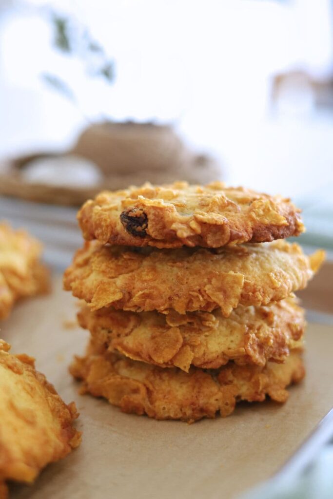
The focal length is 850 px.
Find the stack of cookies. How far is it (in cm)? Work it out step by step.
Position in the image: (189, 297)
Edge pixels: (74, 375), (299, 222)
Size in the image = √((299 - 74)² + (375 - 222)²) = 272 px
Actual size ≈ 8.3 cm
Depth = focal length × actual size / size in the image = 850 × 8.3 / 272 = 25.9 cm
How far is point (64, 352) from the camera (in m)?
0.316
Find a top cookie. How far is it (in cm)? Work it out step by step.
Position in the image: (187, 215)
Edge pixels: (78, 215), (299, 217)
Size in the image = √((299 - 78)² + (217 - 215)²) = 221 px
Actual size ≈ 6.5 cm
Depth = focal length × actual size / size in the image = 850 × 6.5 / 221 = 25.0 cm
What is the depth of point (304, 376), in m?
0.284
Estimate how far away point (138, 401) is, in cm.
26.2
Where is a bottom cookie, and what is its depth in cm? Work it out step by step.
Position in the image: (184, 386)
Edge pixels: (71, 374), (297, 381)
Size in the image = √((297 - 71)² + (381 - 374)²) = 226 px
Actual size ≈ 7.0 cm
Depth = focal length × actual size / size in the image = 850 × 7.0 / 226 = 26.3 cm
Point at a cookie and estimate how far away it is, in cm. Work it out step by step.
Position in the image: (189, 277)
Edge pixels: (64, 281), (315, 271)
Size in the image = √((315 - 64)² + (281 - 271)²) = 251 px
Actual size ≈ 7.6 cm
Depth = focal length × actual size / size in the image = 850 × 7.6 / 251 = 25.7 cm
